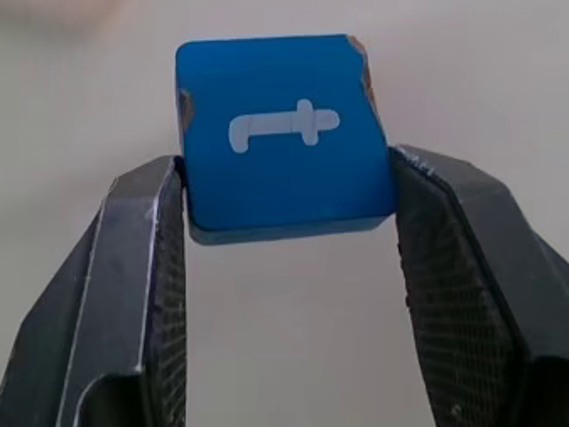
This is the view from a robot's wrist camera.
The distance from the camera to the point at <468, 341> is 2.8 inches.
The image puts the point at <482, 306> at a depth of 2.7 inches.
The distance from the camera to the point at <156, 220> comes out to 3.0 inches.
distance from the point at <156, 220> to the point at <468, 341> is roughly 1.4 inches
